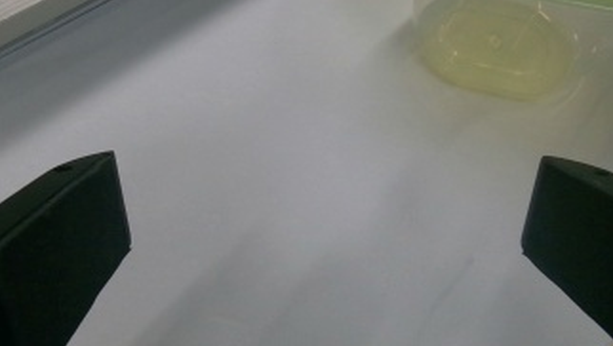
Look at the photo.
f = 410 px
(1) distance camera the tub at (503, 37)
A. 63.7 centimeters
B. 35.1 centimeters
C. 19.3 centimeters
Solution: C
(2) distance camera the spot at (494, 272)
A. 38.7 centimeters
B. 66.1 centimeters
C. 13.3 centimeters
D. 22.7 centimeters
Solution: C
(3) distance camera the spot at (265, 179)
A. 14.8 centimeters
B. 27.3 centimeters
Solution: A
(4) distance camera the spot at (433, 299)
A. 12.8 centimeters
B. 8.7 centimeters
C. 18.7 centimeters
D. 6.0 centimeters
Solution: A
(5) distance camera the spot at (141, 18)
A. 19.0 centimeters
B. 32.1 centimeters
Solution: A
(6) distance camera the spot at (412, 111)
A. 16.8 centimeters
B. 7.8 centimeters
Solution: A
